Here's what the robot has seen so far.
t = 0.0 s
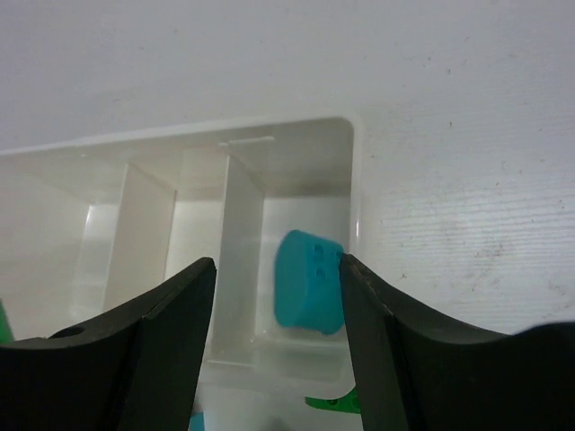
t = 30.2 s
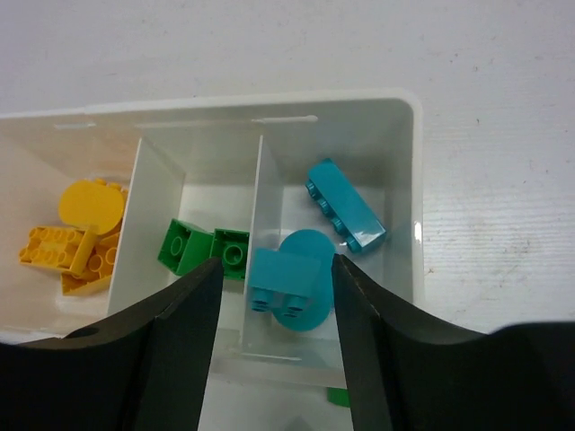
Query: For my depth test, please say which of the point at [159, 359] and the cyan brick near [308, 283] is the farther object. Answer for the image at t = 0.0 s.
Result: The cyan brick near [308, 283]
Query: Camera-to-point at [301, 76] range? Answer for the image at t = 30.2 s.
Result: 30.1 centimeters
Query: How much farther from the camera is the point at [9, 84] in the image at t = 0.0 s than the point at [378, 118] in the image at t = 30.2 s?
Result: 26.0 centimeters
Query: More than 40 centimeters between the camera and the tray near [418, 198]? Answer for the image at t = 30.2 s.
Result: No
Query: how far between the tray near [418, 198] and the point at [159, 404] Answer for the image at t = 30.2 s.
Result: 13.2 centimeters
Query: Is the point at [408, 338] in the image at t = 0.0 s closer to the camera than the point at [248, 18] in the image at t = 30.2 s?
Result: Yes
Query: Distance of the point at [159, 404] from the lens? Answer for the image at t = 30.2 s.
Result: 7.9 centimeters
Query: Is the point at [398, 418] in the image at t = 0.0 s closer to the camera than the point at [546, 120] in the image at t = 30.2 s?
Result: Yes
